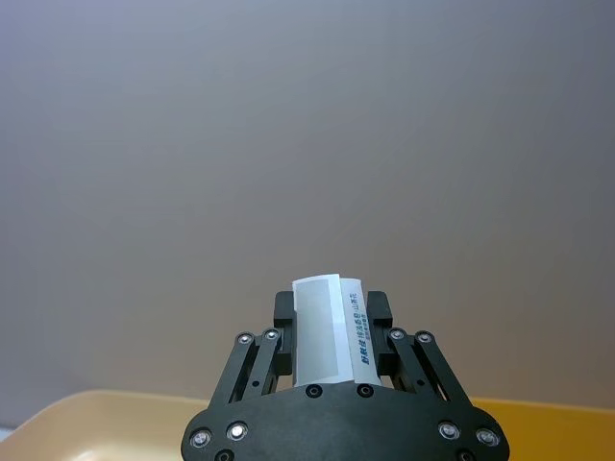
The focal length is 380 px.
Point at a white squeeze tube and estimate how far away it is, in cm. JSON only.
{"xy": [333, 351], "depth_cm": 14.9}
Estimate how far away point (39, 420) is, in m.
0.439
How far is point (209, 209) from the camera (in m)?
0.390
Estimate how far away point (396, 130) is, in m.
0.329
